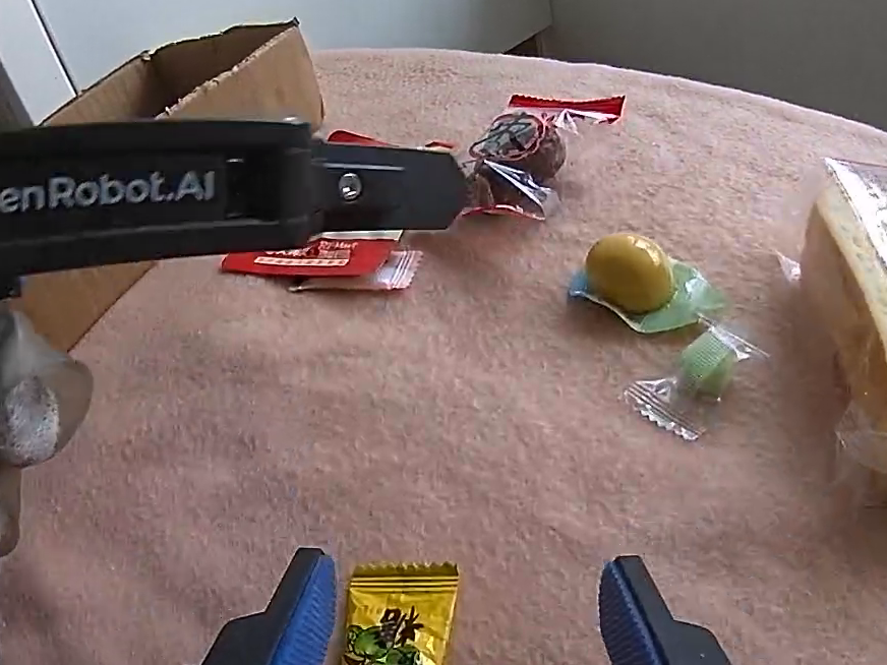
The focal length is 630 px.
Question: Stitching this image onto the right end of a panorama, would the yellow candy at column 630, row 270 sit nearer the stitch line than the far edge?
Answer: no

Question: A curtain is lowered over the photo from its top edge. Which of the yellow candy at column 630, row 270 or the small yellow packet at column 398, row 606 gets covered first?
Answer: the yellow candy

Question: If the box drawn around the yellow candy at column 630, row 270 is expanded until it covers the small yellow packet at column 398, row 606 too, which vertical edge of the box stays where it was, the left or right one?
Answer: right

